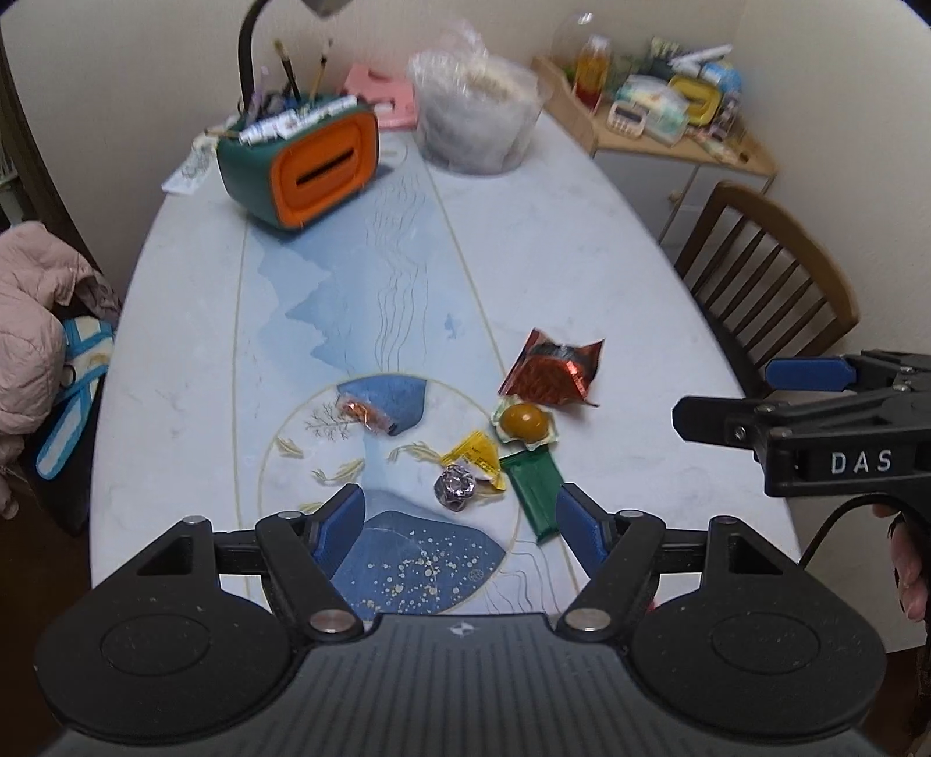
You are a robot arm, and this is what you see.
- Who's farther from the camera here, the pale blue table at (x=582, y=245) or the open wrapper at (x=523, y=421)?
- The pale blue table is further away.
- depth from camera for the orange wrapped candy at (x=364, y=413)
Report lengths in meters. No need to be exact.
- Somewhere near 0.42 m.
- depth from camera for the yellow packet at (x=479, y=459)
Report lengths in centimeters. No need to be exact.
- Roughly 38 cm.
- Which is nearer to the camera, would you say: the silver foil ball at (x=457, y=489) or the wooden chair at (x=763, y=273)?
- Should be the silver foil ball.
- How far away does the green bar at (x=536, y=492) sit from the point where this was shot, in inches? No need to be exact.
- The camera is 16 in from the green bar at (x=536, y=492).
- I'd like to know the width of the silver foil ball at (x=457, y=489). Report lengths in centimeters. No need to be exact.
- About 3 cm across.
